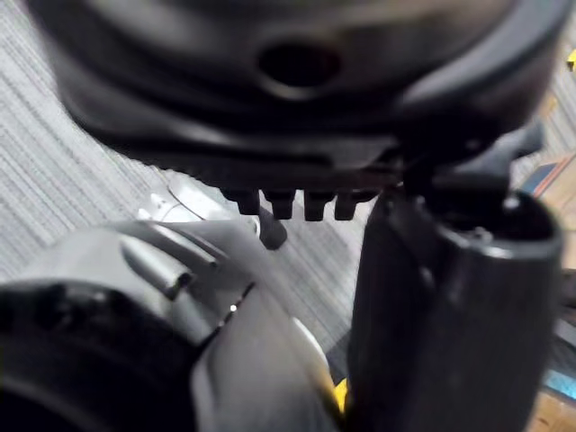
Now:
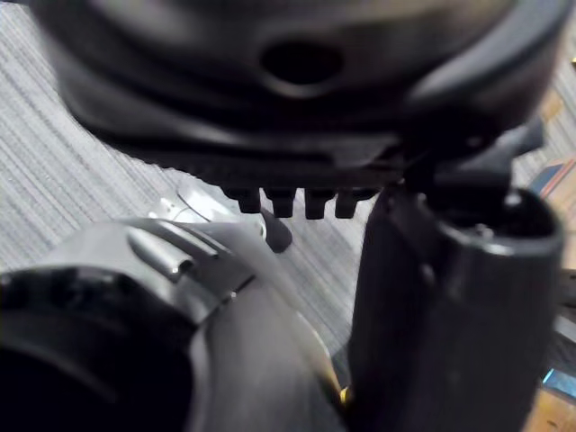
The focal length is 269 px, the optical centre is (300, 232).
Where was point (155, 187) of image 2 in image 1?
[146, 182]
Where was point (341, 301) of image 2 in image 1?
[335, 297]
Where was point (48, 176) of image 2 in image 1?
[36, 170]
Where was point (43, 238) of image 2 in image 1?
[32, 233]
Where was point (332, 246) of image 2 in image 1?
[327, 243]
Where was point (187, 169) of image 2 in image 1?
on the gripper
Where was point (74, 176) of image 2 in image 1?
[63, 170]
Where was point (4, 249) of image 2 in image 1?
out of view
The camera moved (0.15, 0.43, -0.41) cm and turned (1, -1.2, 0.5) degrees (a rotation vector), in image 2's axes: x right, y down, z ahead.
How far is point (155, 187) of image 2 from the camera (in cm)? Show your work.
Match in image 1: (146, 182)
Lens distortion: small
Without the rotation = (146, 182) rotated by (-1, 1.2, -0.5) degrees = (153, 189)
Disparity in x = 153 - 155 = -2 px, too small to triangulate
Depth ≈ 59.2 cm
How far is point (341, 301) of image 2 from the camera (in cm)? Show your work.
Match in image 1: (335, 297)
Lens distortion: small
Without the rotation = (335, 297) rotated by (-1, 1.2, -0.5) degrees = (342, 302)
Disparity in x = 342 - 341 = 1 px, too small to triangulate
Depth ≈ 74.9 cm
